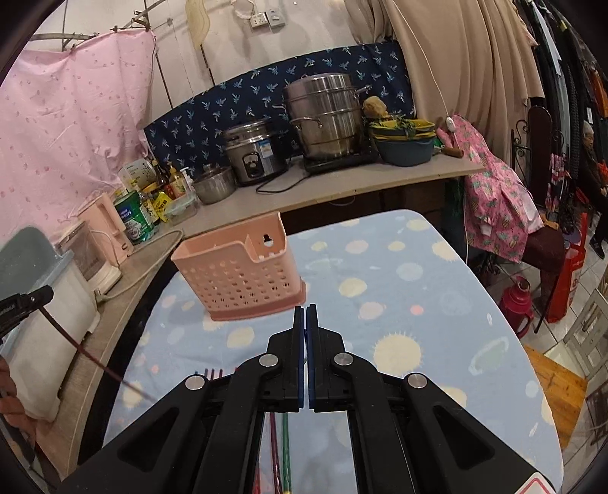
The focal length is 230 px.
distance camera the surface at (385, 306)
(Unit: cm)

33.4 cm.

Depth to the surface at (470, 206), please. (Unit: cm)

74.7 cm.

What's the depth to the surface at (424, 383) (cm)?

6.0 cm.

Give me the difference in range between the surface at (338, 99) and the surface at (157, 365), the first being farther. (Unit: cm)

33.6 cm.

I want to know how far the surface at (336, 73) is from the surface at (282, 404). (Unit: cm)

90.2 cm.

